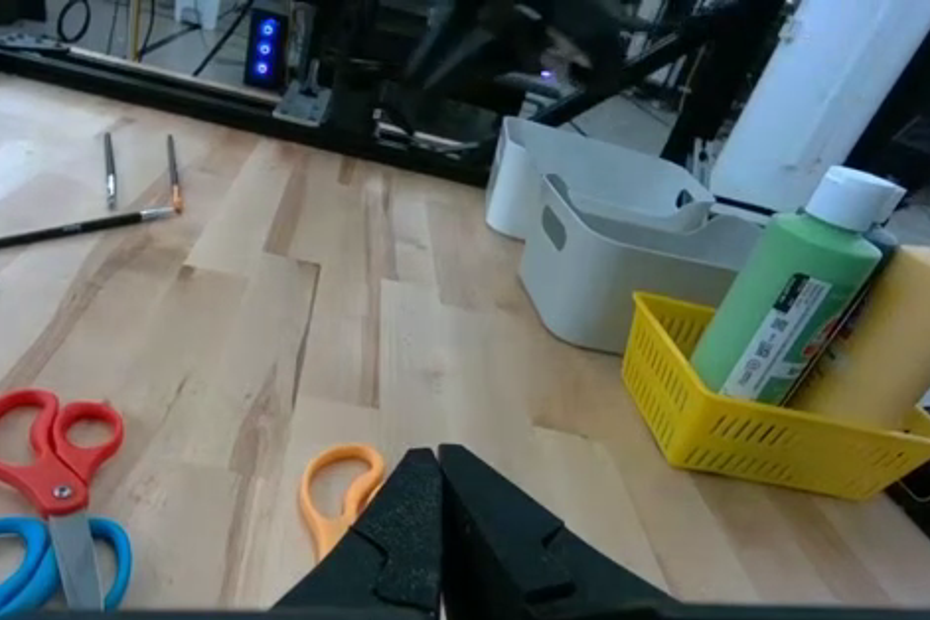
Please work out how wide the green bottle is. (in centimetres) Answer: 4.8 cm.
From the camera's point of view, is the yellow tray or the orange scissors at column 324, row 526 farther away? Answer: The yellow tray.
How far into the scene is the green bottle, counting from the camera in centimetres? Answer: 29.1 cm.
